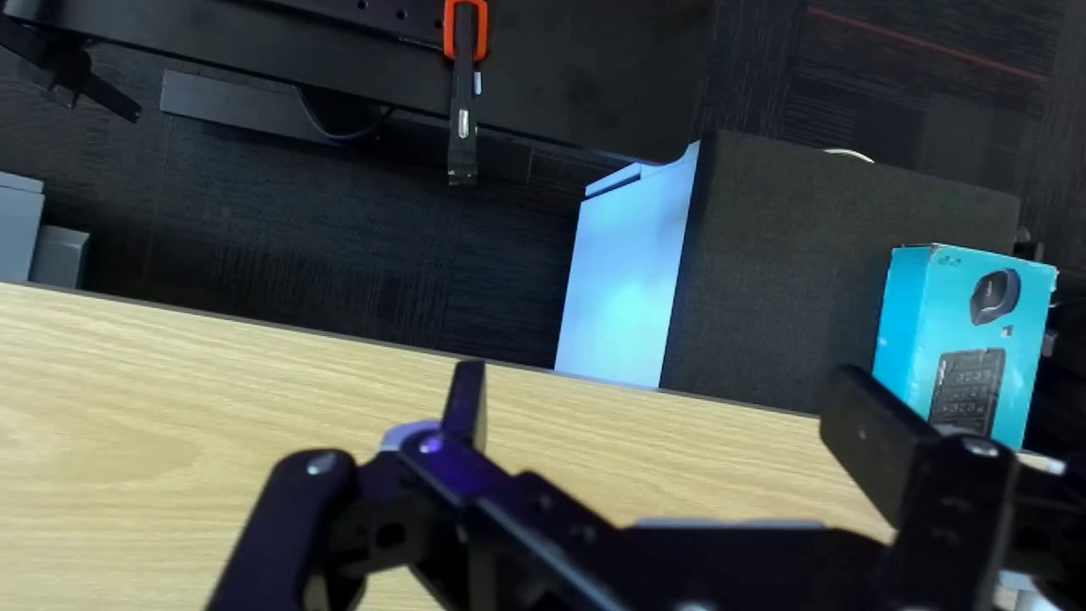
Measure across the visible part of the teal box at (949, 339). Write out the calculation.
Real span ≈ 20.1 cm
Edge pixels: (878, 324), (1039, 358)
Apparent span = √((1039 - 878)² + (358 - 324)²) = 165 px
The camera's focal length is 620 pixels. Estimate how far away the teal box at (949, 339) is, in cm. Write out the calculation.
Distance from the camera = focal length × real span / apparent span = 620 × 20.1 / 165 = 75.5 cm
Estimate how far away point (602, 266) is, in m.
1.02
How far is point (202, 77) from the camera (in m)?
1.05
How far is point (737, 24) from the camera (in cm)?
131.3
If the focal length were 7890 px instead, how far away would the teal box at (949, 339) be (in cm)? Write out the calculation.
Distance from the camera = focal length × real span / apparent span = 7890 × 20.1 / 165 = 961.1 cm
